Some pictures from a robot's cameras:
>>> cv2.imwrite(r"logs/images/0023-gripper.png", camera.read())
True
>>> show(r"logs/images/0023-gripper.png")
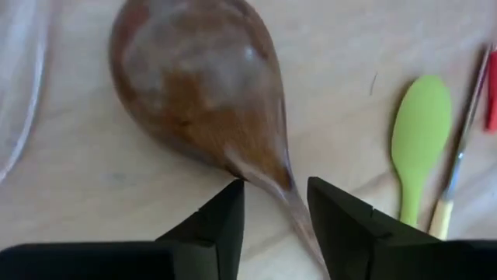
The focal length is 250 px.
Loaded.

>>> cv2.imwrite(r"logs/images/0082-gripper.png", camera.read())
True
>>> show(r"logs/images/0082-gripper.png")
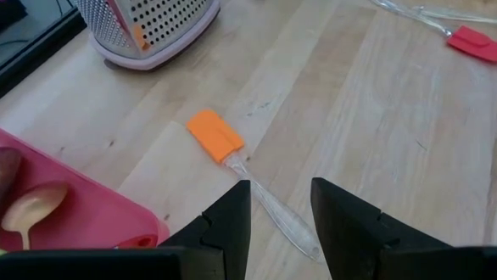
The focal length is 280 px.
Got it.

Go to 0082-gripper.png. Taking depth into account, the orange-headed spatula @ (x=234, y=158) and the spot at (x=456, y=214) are 189mm apart.
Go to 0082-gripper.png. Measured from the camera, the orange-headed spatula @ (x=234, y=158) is 258mm away.
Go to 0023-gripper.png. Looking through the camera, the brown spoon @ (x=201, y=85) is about 96mm away.
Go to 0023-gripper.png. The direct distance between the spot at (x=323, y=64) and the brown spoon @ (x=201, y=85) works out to 63mm.
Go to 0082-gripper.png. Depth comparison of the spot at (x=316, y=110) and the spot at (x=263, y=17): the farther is the spot at (x=263, y=17).
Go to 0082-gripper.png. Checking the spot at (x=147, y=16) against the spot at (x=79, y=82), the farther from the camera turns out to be the spot at (x=79, y=82).
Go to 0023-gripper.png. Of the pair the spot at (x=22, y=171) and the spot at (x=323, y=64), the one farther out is the spot at (x=323, y=64).
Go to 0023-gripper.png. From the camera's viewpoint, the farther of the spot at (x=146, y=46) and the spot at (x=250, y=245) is the spot at (x=250, y=245).
